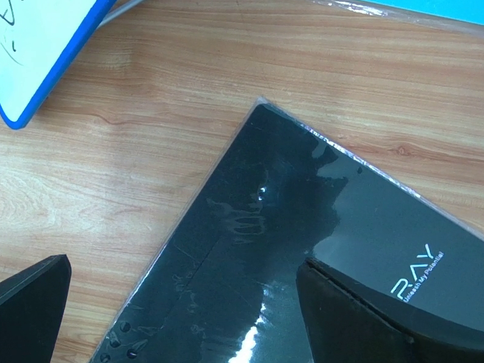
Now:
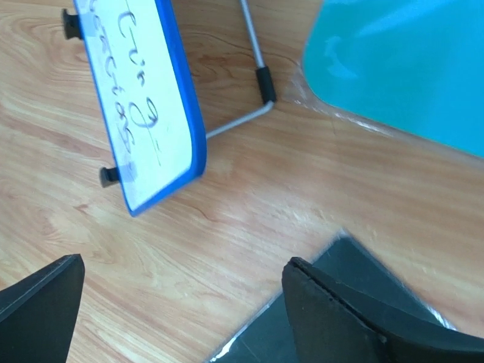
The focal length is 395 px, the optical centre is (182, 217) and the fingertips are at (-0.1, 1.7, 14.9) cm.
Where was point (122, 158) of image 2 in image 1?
out of view
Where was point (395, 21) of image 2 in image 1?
out of view
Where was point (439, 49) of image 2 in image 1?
out of view
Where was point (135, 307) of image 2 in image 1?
[28, 259]
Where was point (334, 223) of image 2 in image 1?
[250, 93]
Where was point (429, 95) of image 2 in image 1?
out of view
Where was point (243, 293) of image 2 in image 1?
[165, 198]
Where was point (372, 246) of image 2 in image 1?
[290, 107]
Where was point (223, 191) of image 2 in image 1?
[125, 88]
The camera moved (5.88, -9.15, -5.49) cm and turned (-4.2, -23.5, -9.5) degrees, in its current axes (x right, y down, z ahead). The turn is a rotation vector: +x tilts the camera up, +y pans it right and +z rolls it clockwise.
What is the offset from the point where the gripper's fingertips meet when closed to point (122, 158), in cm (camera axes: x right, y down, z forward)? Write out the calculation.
In image 1: out of view, so can't triangulate
Depth ≈ 32.4 cm
Right of the camera = (x - centre x) × depth / focal length = (122 - 182) × 32.4 / 395 = -4.9 cm
Down from the camera = (y - centre y) × depth / focal length = (158 - 217) × 32.4 / 395 = -4.8 cm
Offset = (right, down, depth) - fingertips = (-4.9, -4.8, 32.4) - (-0.1, 1.7, 14.9) = (-4.8, -6.5, 17.5) cm
Between the fingers? no
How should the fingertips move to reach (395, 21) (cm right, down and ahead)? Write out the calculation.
In image 1: out of view, so can't triangulate
Depth ≈ 24.2 cm
Right of the camera ≈ 13.3 cm
Down from the camera ≈ -12.2 cm
Offset = (right, down, depth) - fingertips = (13.3, -12.2, 24.2) - (-0.1, 1.7, 14.9) = (13.4, -13.9, 9.3) cm
Between the fingers? no
